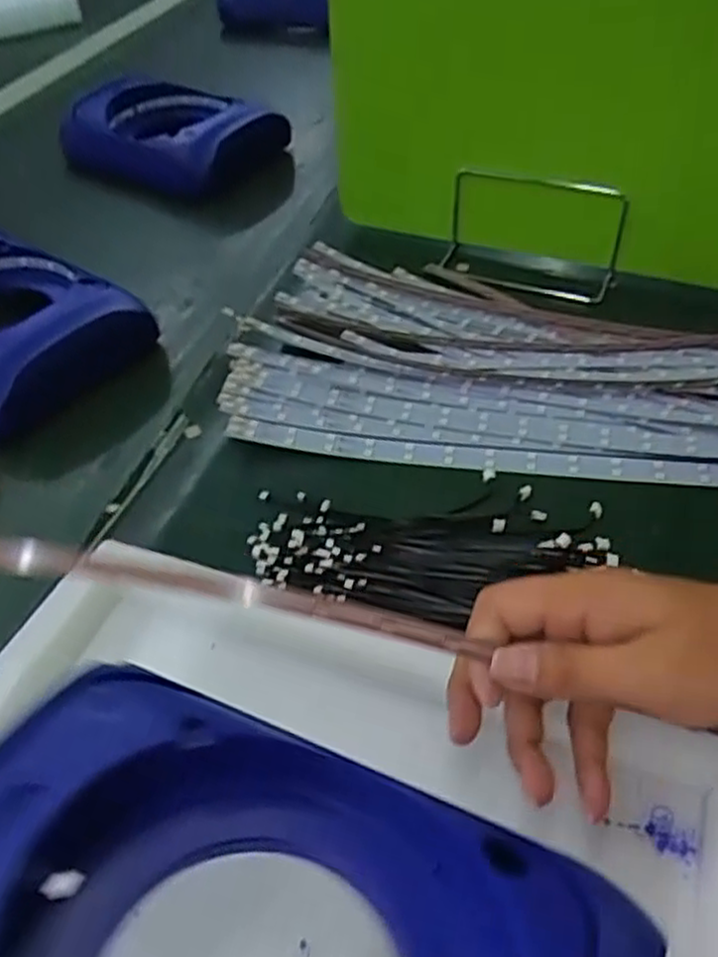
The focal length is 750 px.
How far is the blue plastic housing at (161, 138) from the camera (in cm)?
90.2
